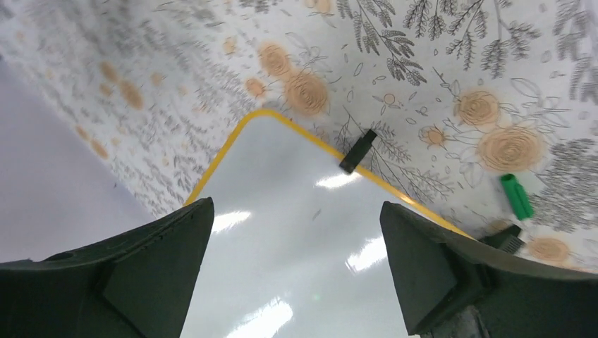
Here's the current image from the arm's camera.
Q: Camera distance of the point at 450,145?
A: ~248mm.
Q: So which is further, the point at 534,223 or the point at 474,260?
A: The point at 534,223.
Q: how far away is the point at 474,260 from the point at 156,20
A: ~355mm.
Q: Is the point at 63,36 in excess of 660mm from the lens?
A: No.
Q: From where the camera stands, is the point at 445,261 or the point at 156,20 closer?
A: The point at 445,261.
